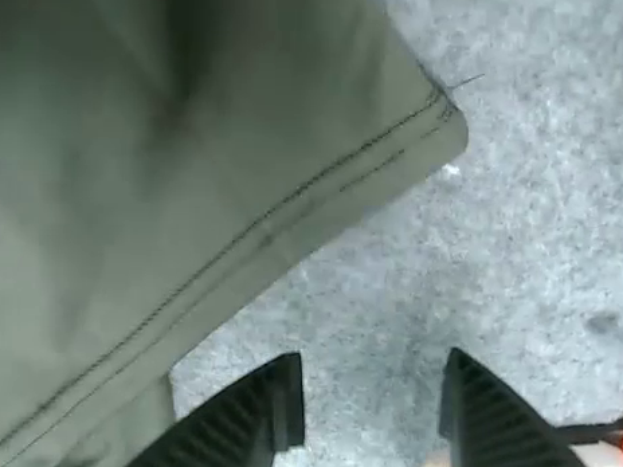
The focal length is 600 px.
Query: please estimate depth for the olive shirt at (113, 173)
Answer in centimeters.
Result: ~19.8 centimeters.
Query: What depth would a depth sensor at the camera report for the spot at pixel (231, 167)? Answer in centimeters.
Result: ~19.6 centimeters.
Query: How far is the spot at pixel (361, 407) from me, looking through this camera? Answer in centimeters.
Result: ~22.3 centimeters.
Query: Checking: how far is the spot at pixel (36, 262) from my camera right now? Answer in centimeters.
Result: ~20.9 centimeters.
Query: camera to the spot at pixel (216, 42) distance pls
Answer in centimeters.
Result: ~18.4 centimeters.
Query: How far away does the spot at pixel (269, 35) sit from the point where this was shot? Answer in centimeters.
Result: ~18.2 centimeters.
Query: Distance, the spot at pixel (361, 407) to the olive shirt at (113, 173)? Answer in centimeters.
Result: ~12.0 centimeters.
